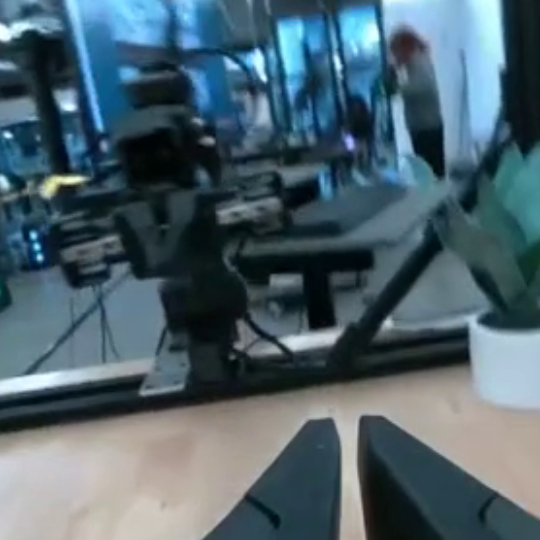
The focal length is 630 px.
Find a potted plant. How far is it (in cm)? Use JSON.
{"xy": [525, 340], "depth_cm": 54.1}
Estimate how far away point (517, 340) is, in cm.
54.3
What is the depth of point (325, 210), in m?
1.237
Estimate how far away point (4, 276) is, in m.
4.566
